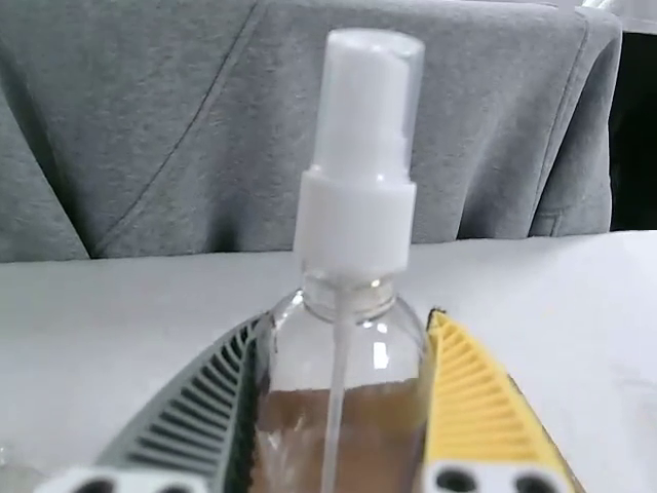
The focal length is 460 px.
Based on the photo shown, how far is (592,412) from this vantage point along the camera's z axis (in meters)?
0.287

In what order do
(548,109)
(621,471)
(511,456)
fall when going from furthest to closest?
(548,109), (621,471), (511,456)

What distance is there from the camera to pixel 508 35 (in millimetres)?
317

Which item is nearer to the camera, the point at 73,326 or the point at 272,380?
the point at 272,380

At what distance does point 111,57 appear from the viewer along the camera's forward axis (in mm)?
277

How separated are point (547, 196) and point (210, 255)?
0.299 meters

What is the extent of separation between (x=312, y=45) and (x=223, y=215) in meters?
0.145

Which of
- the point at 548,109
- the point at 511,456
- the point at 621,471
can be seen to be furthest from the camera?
the point at 548,109

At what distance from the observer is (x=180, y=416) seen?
0.292 feet

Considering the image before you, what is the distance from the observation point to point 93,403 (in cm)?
26.4

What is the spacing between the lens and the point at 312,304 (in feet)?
0.339

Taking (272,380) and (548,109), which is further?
(548,109)

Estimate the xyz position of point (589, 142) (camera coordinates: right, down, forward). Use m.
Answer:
(0.210, -0.085, 0.376)

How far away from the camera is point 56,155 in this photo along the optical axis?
0.313 metres

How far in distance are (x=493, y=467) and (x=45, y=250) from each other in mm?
375

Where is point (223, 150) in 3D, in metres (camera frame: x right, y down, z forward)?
(-0.075, -0.068, 0.327)

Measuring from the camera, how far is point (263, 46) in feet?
0.939

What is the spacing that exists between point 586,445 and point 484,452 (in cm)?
23.2

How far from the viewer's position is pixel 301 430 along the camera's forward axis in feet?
0.328

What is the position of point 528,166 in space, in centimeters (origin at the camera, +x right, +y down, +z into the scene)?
(16.3, -6.6, 38.3)

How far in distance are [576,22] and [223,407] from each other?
35.6 centimetres

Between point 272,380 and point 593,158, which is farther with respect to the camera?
point 593,158

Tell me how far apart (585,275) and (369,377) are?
39.4 cm
